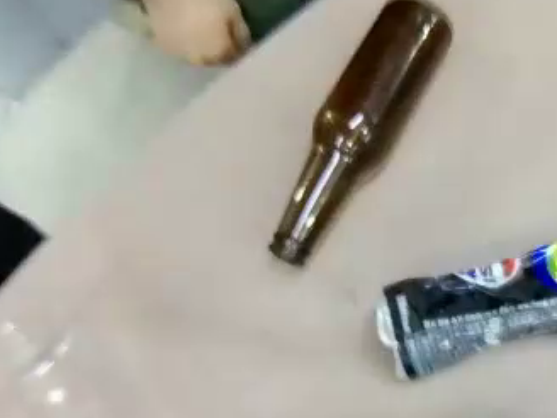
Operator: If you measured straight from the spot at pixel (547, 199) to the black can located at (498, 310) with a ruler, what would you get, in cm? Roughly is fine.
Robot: approx 11 cm
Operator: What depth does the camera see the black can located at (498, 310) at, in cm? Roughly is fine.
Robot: The black can located at (498, 310) sits about 31 cm away.
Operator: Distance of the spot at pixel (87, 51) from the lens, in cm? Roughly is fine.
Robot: I'd say 170 cm.
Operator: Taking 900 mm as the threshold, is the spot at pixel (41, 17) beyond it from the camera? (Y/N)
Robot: Y
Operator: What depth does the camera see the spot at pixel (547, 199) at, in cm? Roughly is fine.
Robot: Estimated at 38 cm.
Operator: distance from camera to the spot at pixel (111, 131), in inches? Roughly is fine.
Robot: Roughly 62 in.
